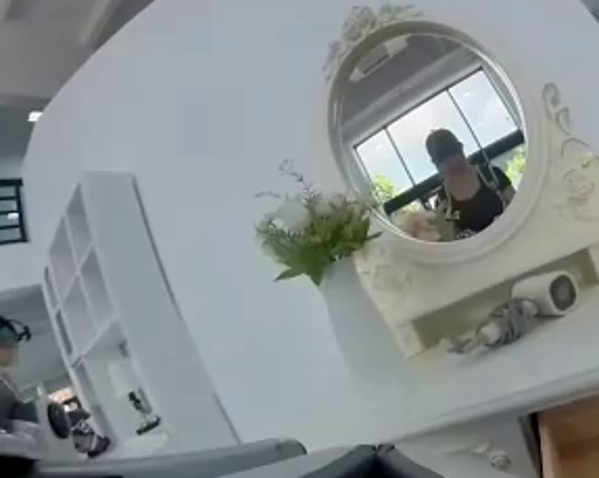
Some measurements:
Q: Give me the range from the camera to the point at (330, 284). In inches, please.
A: 18.1
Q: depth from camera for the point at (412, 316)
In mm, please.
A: 605
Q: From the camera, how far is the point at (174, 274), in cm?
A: 131.9
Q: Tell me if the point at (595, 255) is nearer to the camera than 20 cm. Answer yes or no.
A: No.
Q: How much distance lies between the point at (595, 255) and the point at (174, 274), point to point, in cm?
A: 139.1
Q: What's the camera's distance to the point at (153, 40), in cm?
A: 138.3
